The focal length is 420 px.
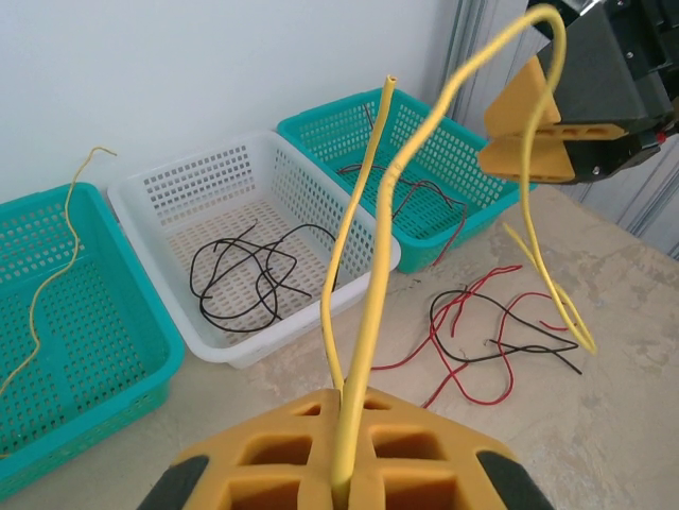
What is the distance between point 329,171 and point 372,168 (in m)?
0.20

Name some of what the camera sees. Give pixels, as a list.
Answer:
- yellow cable [373, 296]
- black cable [249, 276]

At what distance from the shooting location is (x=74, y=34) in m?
0.52

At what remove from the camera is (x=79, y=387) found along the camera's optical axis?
1.546 feet

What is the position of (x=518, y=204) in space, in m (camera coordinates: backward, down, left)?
(-0.720, -0.083, -0.320)

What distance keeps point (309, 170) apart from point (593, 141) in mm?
394

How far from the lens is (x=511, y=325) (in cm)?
55.2

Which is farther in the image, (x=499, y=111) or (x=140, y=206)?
(x=140, y=206)

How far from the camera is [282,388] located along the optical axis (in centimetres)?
48.4

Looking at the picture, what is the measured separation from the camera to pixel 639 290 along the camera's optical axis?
59.8cm

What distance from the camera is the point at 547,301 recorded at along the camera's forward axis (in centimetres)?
58.1

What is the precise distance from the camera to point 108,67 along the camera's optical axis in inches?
22.35

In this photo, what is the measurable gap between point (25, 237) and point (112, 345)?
199 mm

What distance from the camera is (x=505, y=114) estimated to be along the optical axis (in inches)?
8.30

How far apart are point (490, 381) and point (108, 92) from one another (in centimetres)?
64.7

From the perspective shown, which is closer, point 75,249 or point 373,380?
point 373,380

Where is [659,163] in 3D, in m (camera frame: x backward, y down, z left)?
(-0.665, -0.145, -0.527)

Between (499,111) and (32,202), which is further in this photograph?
(32,202)
